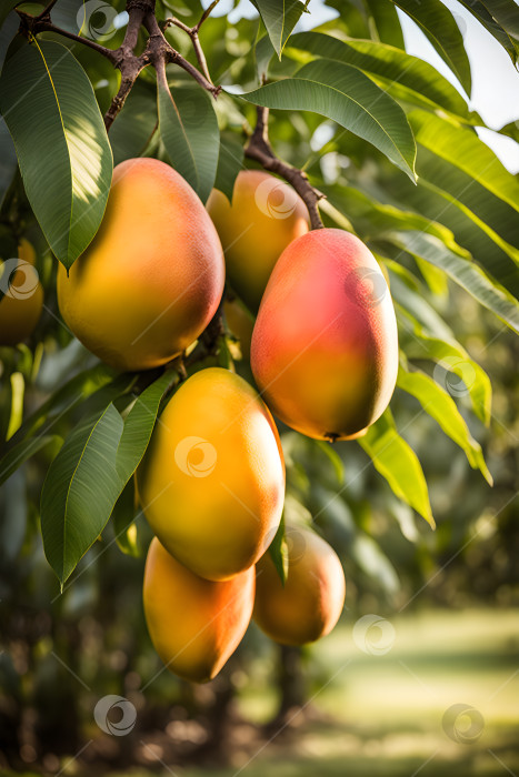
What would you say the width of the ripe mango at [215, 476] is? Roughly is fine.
80 mm
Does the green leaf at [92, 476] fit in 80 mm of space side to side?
Yes
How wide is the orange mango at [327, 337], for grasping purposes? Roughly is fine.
79 mm
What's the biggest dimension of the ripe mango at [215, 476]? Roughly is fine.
116 mm
